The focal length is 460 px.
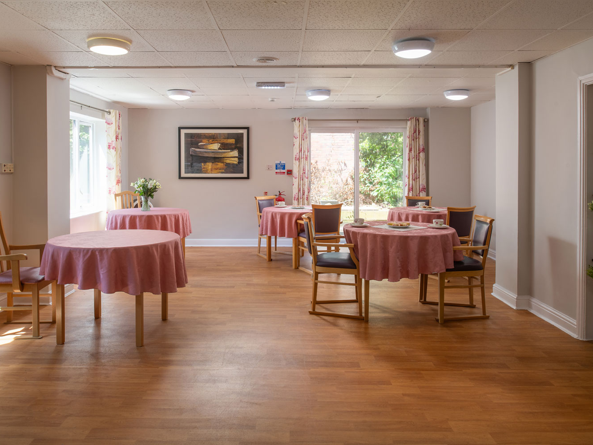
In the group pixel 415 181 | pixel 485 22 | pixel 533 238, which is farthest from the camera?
pixel 415 181

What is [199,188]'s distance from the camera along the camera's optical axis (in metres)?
8.69

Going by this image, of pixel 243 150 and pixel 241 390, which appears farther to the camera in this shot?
pixel 243 150

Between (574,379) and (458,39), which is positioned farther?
(458,39)

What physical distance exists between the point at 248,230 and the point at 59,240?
5179 mm

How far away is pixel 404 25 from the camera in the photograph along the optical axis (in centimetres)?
361

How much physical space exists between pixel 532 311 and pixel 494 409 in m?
2.37

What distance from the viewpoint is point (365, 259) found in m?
4.25

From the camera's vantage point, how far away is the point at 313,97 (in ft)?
22.0

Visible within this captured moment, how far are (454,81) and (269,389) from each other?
15.4 feet

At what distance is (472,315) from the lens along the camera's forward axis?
4.51 metres

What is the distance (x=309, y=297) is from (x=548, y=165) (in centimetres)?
272

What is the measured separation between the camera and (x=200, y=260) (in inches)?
288

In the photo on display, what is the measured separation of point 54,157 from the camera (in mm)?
4937

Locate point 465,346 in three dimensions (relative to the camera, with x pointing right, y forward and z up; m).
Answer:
(1.34, 3.73, -0.99)

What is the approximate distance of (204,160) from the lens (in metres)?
8.65

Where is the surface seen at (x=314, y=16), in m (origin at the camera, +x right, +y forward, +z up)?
(0.13, 3.36, 1.49)

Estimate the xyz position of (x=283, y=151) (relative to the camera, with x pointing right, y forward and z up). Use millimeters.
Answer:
(-253, 8715, 1340)

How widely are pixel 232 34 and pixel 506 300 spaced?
152 inches

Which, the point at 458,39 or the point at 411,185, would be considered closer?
the point at 458,39

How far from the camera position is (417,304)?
4989mm

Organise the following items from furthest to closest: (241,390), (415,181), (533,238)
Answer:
(415,181)
(533,238)
(241,390)

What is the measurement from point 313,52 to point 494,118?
4.34m
